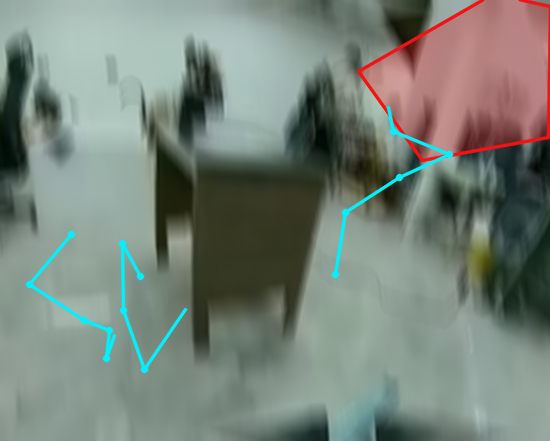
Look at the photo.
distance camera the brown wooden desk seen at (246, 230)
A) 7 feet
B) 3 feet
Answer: B
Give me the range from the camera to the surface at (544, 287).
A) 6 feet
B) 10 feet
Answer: A
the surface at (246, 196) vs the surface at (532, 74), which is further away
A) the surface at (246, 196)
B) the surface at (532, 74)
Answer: B
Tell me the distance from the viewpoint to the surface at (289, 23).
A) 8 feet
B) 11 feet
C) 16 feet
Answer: C
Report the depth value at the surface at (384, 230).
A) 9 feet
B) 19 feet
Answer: A
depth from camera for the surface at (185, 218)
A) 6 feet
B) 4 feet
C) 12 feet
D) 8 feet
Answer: A
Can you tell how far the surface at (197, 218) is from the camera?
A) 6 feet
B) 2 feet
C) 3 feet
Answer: C
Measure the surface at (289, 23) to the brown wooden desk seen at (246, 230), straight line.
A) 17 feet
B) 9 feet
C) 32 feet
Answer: A
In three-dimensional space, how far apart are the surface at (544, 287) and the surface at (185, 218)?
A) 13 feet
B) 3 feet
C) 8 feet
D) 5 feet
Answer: C
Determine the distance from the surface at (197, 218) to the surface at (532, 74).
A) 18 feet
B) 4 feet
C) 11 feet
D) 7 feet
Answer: A
